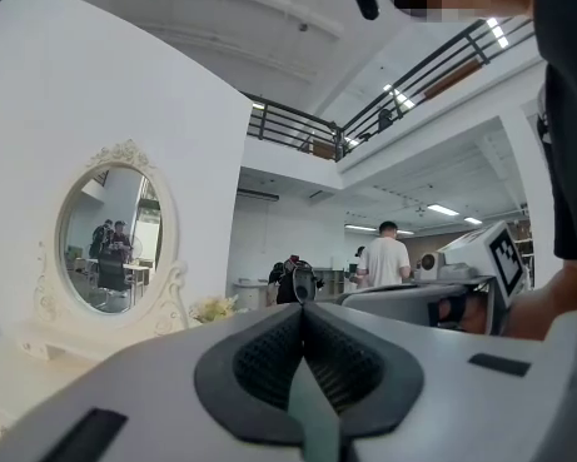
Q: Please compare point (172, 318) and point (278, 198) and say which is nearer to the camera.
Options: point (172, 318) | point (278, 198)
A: point (172, 318)
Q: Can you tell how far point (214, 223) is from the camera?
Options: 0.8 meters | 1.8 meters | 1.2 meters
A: 0.8 meters
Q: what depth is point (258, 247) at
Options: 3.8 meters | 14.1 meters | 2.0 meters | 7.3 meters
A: 3.8 meters
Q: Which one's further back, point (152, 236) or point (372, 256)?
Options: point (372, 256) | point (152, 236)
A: point (372, 256)
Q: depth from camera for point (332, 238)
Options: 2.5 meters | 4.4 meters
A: 4.4 meters
